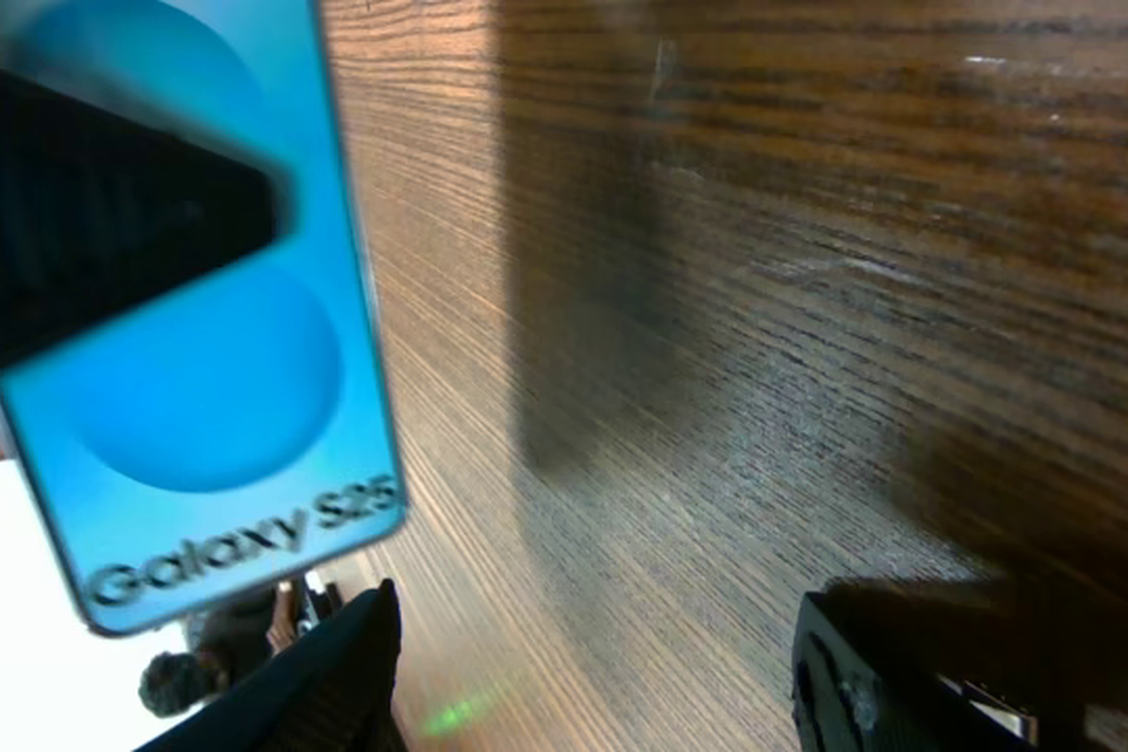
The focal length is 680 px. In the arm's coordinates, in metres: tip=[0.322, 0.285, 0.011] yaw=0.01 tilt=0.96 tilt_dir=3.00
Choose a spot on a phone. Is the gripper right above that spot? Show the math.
Phone: pixel (199, 437)
Where the gripper would land: (729, 563)
Offset right in the picture ≈ -0.077 m
Offset up in the picture ≈ 0.011 m
Picture right, in the arm's axes = (cos(yaw), sin(yaw)) = (cos(0.01), sin(0.01)) = (1.000, 0.010)
Picture up, in the arm's axes = (-sin(yaw), cos(yaw)) = (-0.010, 1.000)
Move = offset right · picture right + offset up · picture up = -0.077 · (1.000, 0.010) + 0.011 · (-0.010, 1.000) = (-0.077, 0.010) m
Target = tip + move = (0.322, 0.285) + (-0.077, 0.010) = (0.245, 0.295) m
Distance to move = √((-0.077)² + 0.010²) = 0.078 m
Lined up (within 0.02 m)? 0.078 ≥ 0.02, so no
